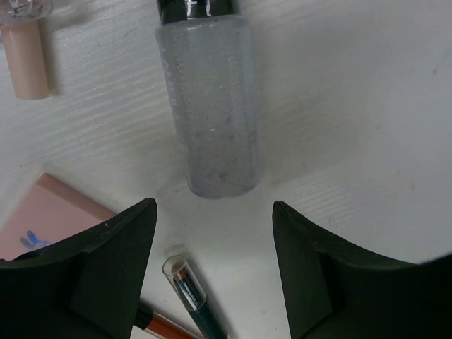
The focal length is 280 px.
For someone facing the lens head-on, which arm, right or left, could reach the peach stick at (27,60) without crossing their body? Right
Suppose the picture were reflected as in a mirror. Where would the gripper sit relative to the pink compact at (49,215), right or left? Left
